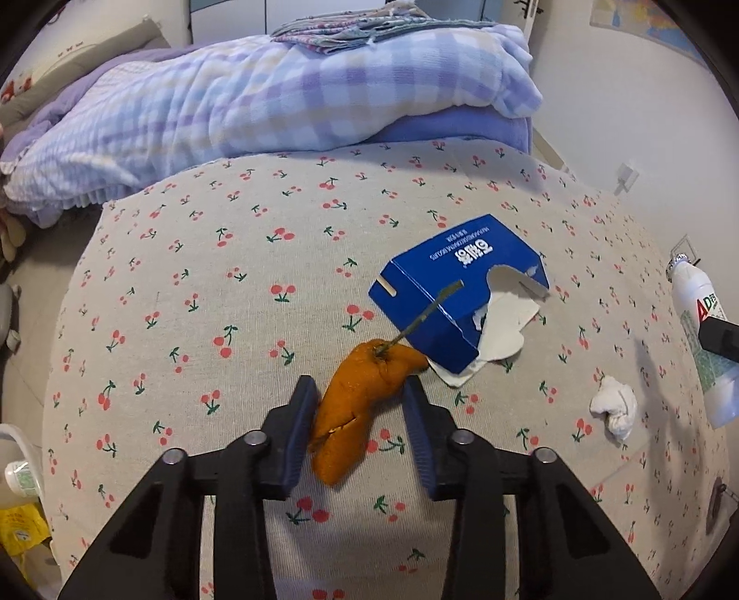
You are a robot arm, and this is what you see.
Question: How far off is the spot at pixel column 247, row 85 from whoever took this picture in millimeters?
Answer: ~203 millimetres

Question: camera to the spot at pixel column 510, row 523 distance pls
Report lengths in millimeters.
Answer: ~92 millimetres

Question: Judging by depth only, is the spot at pixel column 427, row 201 nearer to the viewer than the spot at pixel column 413, row 313? Answer yes or no.
Answer: no

Question: Tell me the distance from the camera to the spot at pixel column 291, row 466. Report lengths in millimeters.
Answer: ~71 millimetres

Question: Straight-line distance, the spot at pixel column 510, row 523 to the spot at pixel column 289, row 413 in millimeters?
Answer: ~114 millimetres

Question: Work out how far the spot at pixel column 295, row 355 is from the camera's viewpoint. Report lengths in millimeters.
Answer: ~133 millimetres

Question: i need the depth for the spot at pixel column 289, row 413
Report lengths in millimeters.
Answer: ~91 millimetres

Question: Now find how far the spot at pixel column 291, row 466 is from the spot at pixel column 413, row 313. Report lengths in millimeters.
Answer: ~91 millimetres

